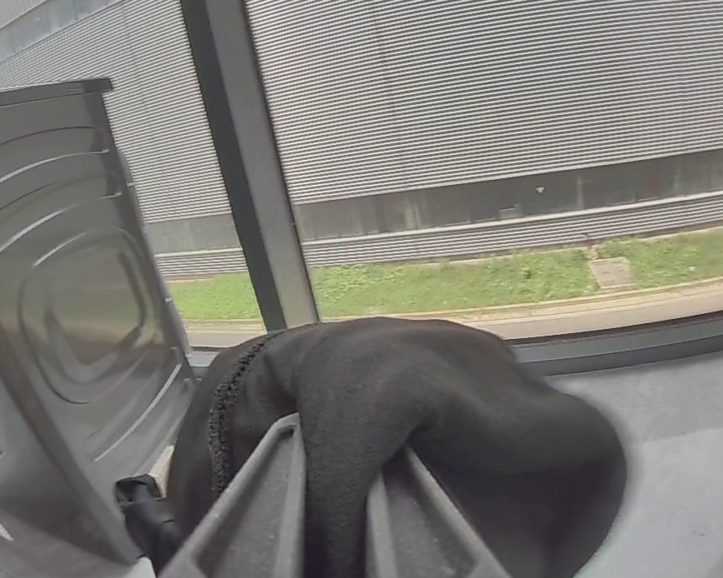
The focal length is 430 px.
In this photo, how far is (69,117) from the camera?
1.900 feet

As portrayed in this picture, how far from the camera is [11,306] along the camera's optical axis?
495 millimetres

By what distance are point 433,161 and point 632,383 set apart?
26.38 inches

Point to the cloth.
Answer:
[456,436]

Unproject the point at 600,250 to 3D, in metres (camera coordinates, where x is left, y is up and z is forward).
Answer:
(-0.534, 0.068, 0.907)

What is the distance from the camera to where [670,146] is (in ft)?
2.51

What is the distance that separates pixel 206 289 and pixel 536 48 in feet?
3.24

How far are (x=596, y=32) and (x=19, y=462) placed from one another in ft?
4.26

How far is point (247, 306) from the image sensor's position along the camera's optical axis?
1.13m

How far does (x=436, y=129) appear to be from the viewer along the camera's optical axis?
84.0 cm

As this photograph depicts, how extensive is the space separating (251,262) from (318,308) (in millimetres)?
262

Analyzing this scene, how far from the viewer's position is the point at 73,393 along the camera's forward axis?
0.60 m

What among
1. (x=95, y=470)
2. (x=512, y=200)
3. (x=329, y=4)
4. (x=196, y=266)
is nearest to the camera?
(x=95, y=470)

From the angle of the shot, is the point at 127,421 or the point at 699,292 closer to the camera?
the point at 127,421

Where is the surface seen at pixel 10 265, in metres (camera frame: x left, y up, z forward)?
(0.483, 0.010, 0.493)

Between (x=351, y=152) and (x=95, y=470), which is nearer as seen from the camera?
(x=95, y=470)

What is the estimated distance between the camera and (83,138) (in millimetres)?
612

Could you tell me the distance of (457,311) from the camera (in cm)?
104.9
